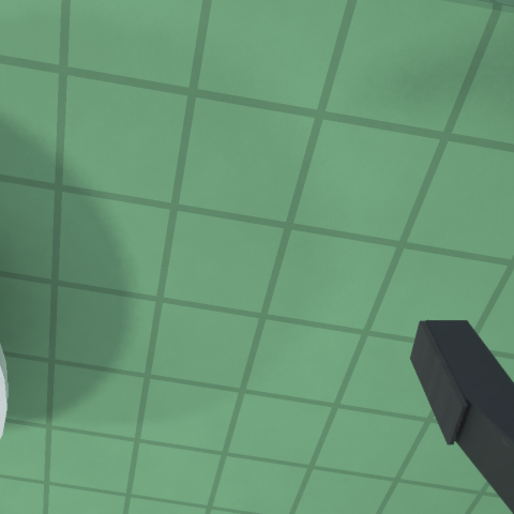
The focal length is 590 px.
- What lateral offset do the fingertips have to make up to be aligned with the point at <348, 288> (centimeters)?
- Right by 6.3 centimetres.
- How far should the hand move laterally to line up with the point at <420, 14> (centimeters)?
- Right by 7.1 centimetres.
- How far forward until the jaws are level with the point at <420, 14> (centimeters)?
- 10.6 centimetres.
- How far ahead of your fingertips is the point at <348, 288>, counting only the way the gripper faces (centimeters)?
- 10.6 centimetres.
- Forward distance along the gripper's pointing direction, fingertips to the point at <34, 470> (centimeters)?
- 11.1 centimetres.
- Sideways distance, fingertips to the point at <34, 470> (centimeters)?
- Left by 8.9 centimetres.
